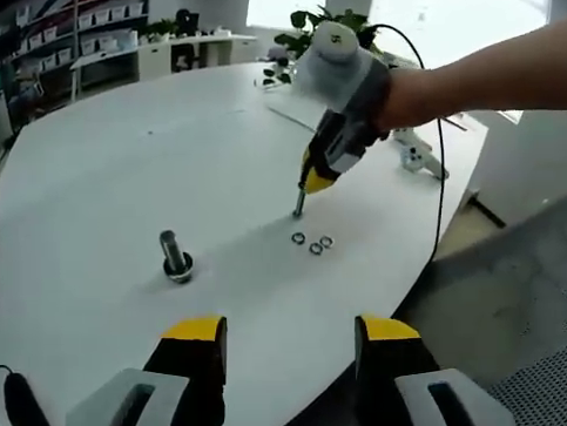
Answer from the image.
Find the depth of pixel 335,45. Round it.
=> About 16 centimetres.
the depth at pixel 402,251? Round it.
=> About 34 centimetres.
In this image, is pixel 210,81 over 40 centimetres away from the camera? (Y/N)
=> Y.
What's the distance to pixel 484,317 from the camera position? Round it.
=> About 20 centimetres.
